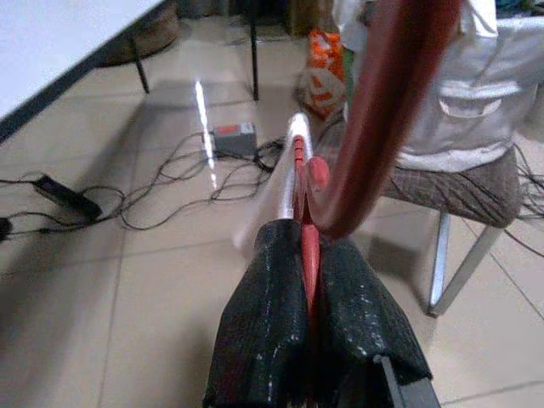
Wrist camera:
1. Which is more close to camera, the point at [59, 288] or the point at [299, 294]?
The point at [299, 294] is nearer.
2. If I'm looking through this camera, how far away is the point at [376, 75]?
1.8 inches.
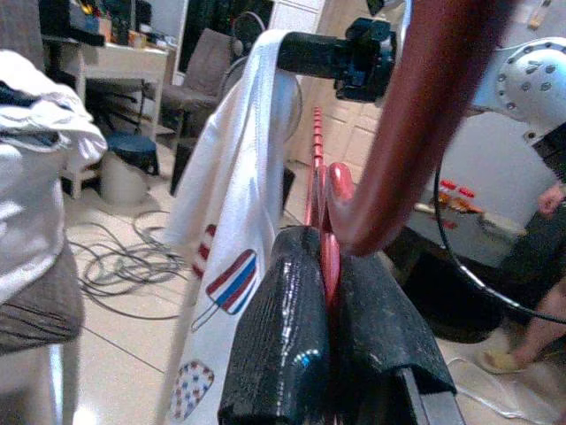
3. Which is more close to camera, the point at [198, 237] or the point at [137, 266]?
The point at [198, 237] is nearer.
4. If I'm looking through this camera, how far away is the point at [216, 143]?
12.5 inches.
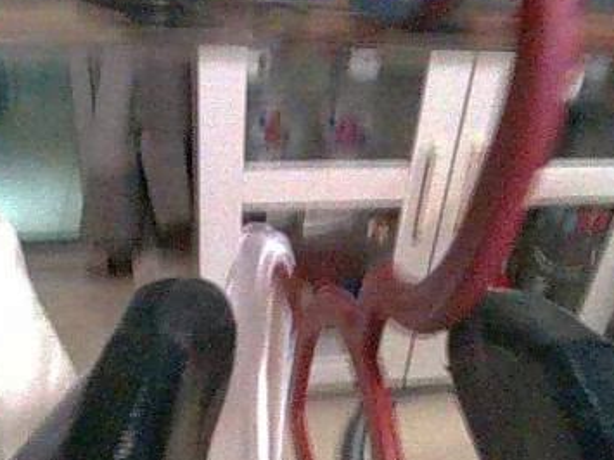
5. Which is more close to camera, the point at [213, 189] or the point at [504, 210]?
The point at [504, 210] is nearer.
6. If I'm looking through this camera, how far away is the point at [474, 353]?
3.6 inches.
